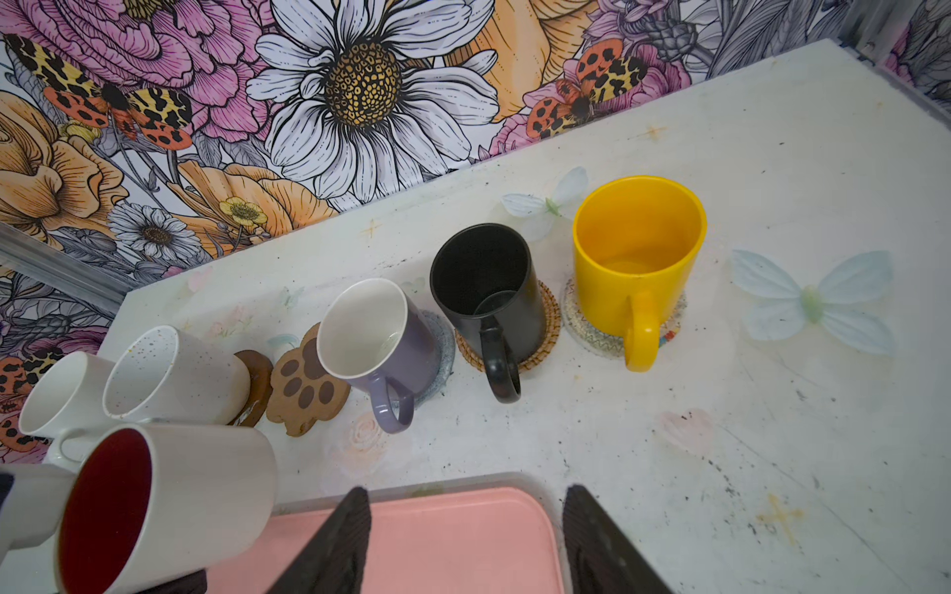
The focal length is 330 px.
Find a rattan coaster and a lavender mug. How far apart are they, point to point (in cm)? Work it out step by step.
Rattan coaster: pixel (553, 312), depth ≈ 32.4 cm
Lavender mug: pixel (378, 312), depth ≈ 32.6 cm
Gap across the image ≈ 17.0 cm
Depth gap = 32.6 - 32.4 = 0.2 cm
Total distance = sqrt(gap across the image^2 + depth gap^2) = sqrt(17.0^2 + 0.2^2) = 17.0 cm
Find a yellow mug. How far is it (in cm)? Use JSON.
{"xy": [642, 217], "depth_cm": 25.9}
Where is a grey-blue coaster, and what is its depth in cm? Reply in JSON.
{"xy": [434, 388], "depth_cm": 33.0}
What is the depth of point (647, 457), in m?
0.252
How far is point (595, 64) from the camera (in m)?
0.405
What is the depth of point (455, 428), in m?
0.310
